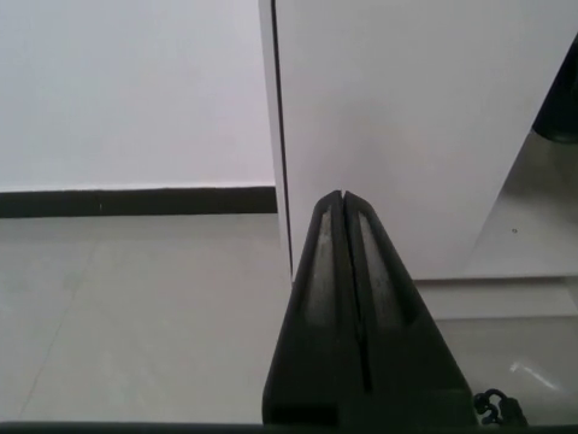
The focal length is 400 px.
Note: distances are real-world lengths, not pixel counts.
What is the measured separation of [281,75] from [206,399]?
41.6 centimetres

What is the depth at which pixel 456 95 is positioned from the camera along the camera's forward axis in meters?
0.290

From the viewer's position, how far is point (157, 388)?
518 mm

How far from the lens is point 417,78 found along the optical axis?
11.07 inches

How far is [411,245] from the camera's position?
423 millimetres

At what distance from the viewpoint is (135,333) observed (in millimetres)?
569

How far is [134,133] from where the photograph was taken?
1.945 feet

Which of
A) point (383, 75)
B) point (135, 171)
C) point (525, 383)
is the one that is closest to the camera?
point (383, 75)

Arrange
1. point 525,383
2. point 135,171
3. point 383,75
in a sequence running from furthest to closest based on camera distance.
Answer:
1. point 135,171
2. point 525,383
3. point 383,75

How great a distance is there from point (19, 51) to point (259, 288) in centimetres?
44.1

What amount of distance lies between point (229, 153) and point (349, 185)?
30.6 centimetres

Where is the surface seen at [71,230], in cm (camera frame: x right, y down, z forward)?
(-36.8, 2.4, 68.6)

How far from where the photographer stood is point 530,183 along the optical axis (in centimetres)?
54.2

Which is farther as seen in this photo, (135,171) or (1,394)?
(135,171)

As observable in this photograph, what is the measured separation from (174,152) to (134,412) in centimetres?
36.5

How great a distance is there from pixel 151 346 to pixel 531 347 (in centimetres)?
53.3

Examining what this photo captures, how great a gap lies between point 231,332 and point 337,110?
0.378 m

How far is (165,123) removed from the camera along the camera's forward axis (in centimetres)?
58.0

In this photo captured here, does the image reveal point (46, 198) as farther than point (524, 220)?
Yes

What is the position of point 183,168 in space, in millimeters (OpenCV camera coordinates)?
(-167, -77, 638)

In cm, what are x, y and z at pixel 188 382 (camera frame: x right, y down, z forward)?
(-13.2, 21.8, 52.1)

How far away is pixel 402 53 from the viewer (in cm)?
26.8

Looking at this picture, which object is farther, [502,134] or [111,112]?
[111,112]
